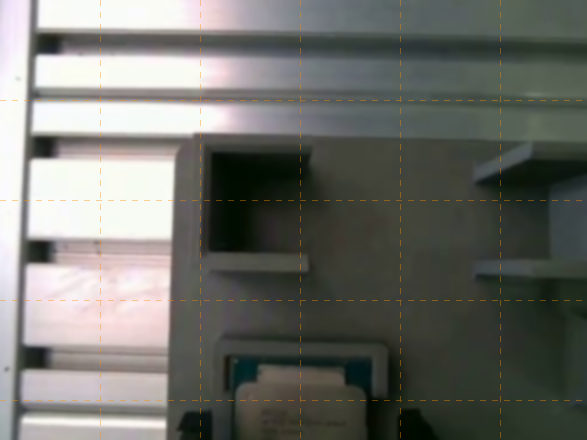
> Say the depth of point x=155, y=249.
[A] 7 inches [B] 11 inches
[A] 7 inches
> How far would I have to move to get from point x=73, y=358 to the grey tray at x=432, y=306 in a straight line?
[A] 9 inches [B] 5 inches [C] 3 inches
[B] 5 inches
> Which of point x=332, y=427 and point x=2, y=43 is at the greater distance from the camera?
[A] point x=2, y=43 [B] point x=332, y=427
[A] point x=2, y=43
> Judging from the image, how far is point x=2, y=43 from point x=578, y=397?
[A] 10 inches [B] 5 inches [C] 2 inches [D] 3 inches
[A] 10 inches
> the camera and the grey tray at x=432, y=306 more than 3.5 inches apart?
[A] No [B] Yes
[B] Yes
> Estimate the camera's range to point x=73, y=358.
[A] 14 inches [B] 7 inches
[B] 7 inches
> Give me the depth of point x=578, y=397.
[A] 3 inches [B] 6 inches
[B] 6 inches
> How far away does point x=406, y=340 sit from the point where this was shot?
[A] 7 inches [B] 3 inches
[A] 7 inches
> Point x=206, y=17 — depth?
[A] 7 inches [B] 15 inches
[A] 7 inches
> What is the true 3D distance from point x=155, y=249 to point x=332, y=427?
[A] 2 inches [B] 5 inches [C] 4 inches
[C] 4 inches
